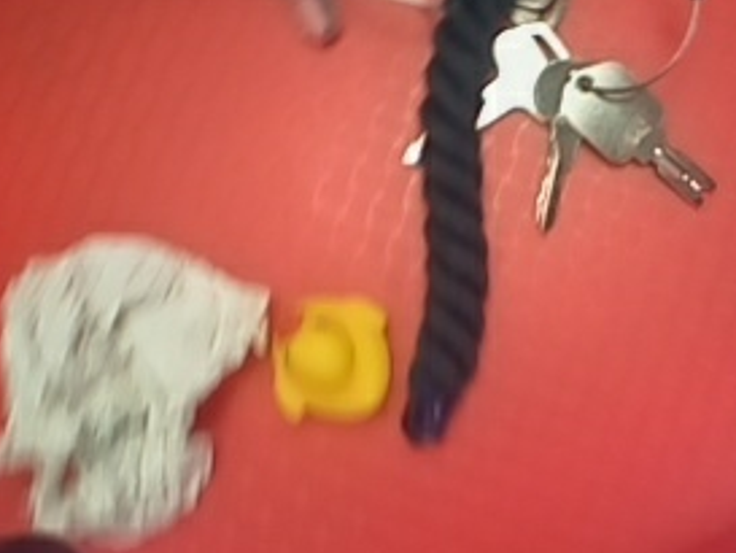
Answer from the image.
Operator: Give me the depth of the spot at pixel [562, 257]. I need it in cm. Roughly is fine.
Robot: Along the camera's viewing axis, the spot at pixel [562, 257] is 25 cm out.
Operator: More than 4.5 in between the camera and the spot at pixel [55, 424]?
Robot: Yes.
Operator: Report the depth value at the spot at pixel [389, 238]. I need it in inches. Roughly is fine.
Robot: From the lens, the spot at pixel [389, 238] is about 10 in away.
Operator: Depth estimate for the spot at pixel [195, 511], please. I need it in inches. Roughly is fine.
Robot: From where the picture was taken, the spot at pixel [195, 511] is about 10 in away.
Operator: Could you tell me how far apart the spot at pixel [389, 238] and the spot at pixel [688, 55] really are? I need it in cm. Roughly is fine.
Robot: In the real scene, the spot at pixel [389, 238] and the spot at pixel [688, 55] are separated by 10 cm, point to point.
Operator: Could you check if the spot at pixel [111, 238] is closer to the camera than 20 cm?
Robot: No.
